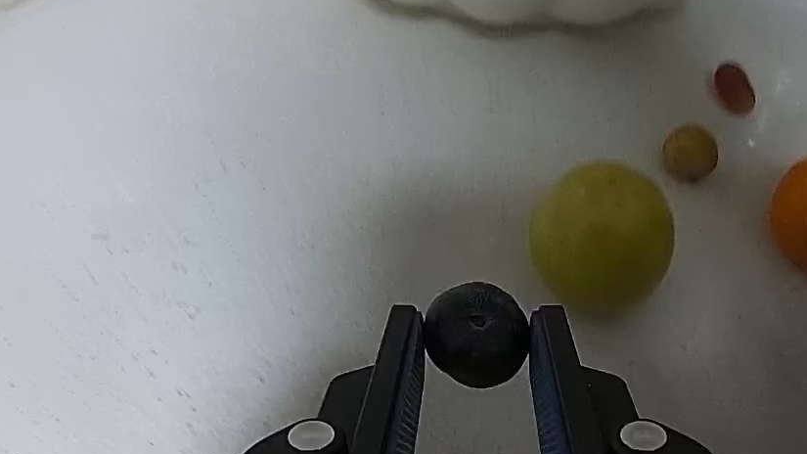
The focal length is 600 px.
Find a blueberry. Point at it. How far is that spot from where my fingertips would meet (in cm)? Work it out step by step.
Where the fingertips would meet: pixel (474, 327), depth ≈ 13.1 cm
Blueberry: pixel (475, 335), depth ≈ 12.0 cm
Ahead = object depth − fingertip depth = 12.0 − 13.1 = -1.1 cm
Right of the fingertips ≈ 0.0 cm
Down from the fingertips ≈ -0.1 cm
Straight-line distance = √(ahead² + right² + down²) = √((-1.1)² + 0.0² + (-0.1)²) = 1.1 cm
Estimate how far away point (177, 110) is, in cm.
26.0
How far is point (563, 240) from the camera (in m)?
0.18
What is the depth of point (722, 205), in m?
0.23
